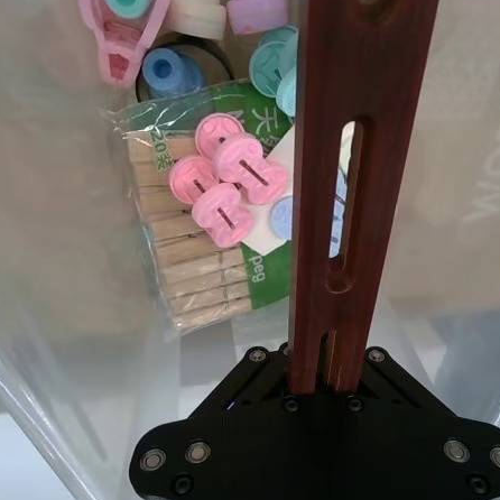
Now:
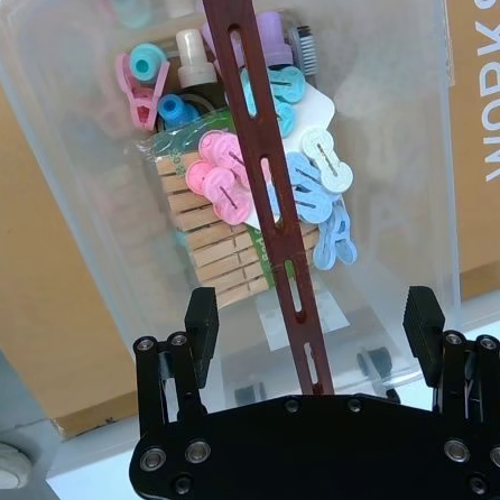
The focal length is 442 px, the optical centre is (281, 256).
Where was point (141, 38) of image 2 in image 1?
out of view
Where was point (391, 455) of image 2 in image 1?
on the gripper
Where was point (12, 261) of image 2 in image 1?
out of view
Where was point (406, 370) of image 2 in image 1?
hidden
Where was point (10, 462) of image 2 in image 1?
out of view
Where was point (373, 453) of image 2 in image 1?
on the gripper
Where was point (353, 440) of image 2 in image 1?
on the gripper
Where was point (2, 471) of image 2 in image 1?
out of view
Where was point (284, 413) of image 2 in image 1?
on the gripper
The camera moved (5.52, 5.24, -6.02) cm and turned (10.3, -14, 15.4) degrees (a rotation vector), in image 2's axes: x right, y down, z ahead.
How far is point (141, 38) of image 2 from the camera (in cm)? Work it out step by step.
Same point in image 1: out of view, so can't triangulate
Depth by eye ≈ 30.6 cm
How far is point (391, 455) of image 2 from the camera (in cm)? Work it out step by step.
Same point in image 1: it moves with the camera, so can't triangulate
Depth by eye ≈ 10.8 cm
